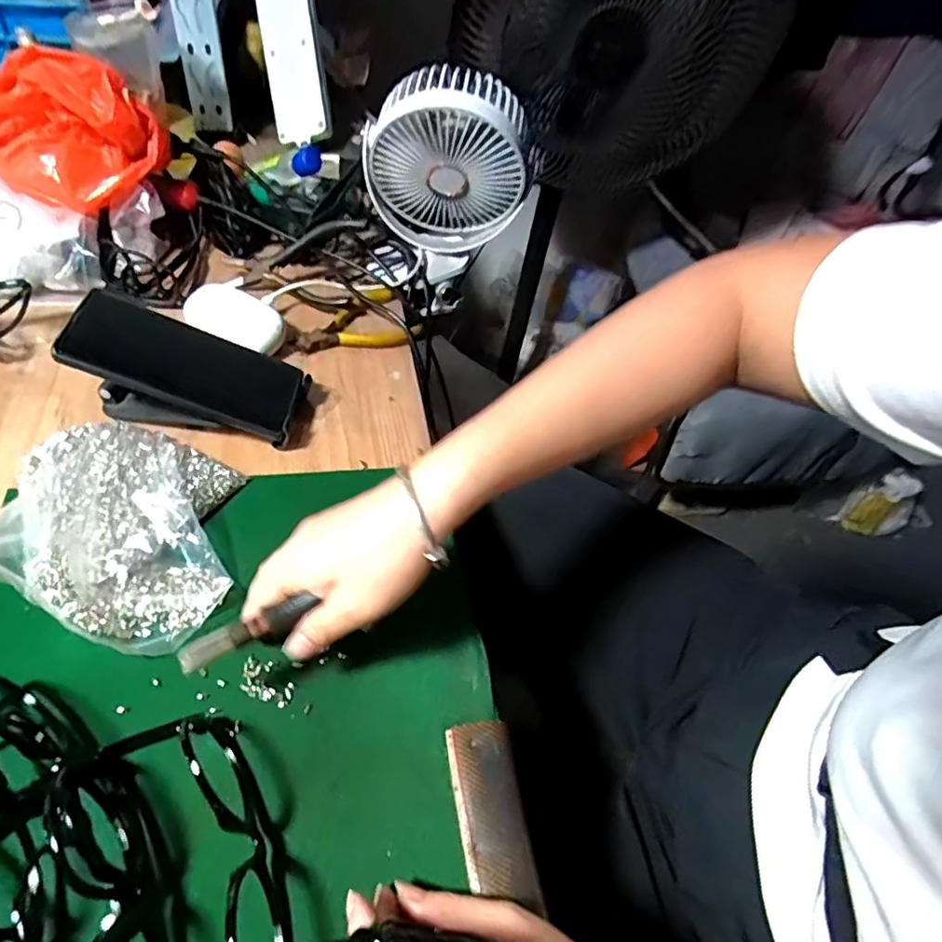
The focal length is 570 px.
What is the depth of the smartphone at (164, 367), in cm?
42.4
